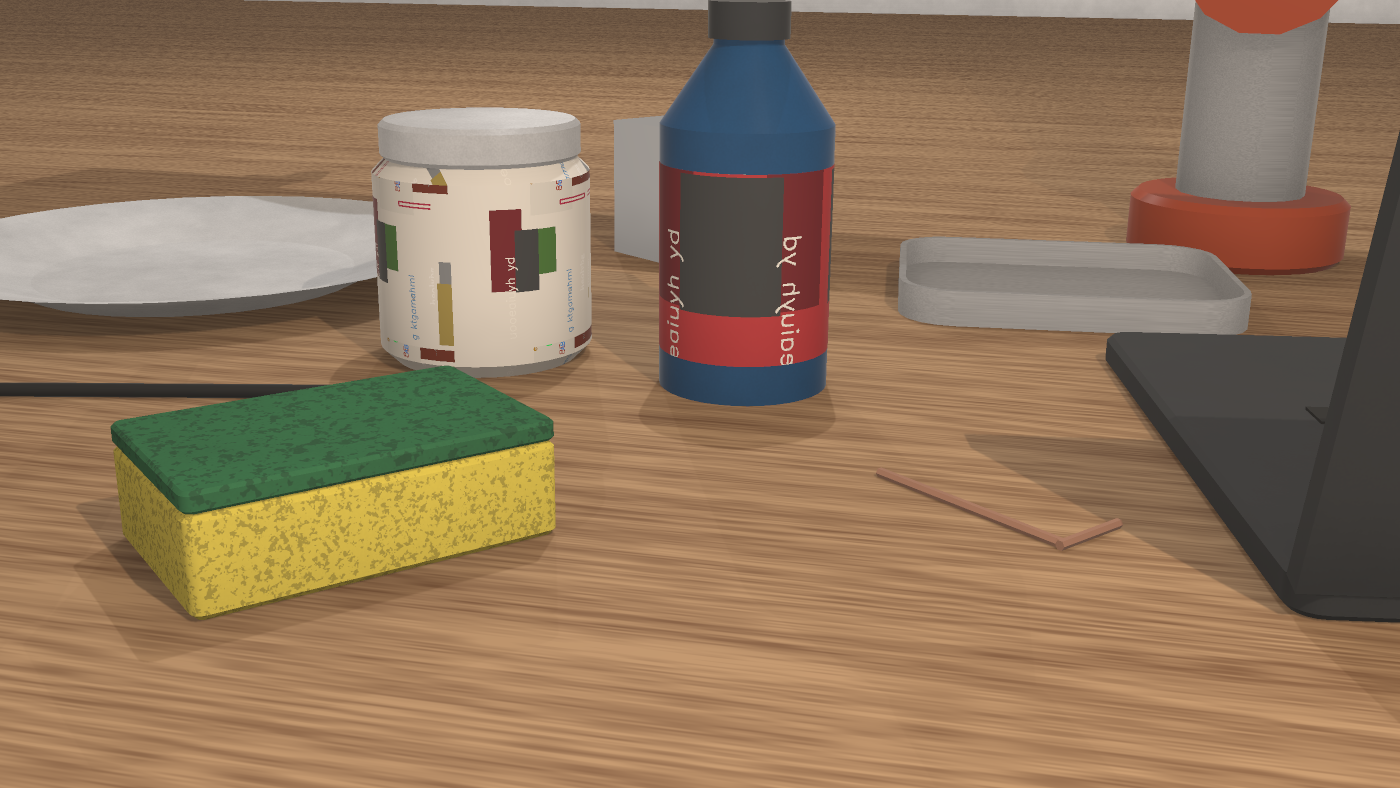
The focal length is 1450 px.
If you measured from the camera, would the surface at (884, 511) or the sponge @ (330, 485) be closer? the sponge @ (330, 485)
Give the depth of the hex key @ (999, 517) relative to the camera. 42.3 cm
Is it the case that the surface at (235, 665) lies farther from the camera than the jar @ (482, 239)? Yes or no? no
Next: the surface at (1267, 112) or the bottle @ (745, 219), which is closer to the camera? the bottle @ (745, 219)
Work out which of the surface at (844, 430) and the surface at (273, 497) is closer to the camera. the surface at (273, 497)
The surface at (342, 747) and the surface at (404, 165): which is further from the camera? the surface at (404, 165)
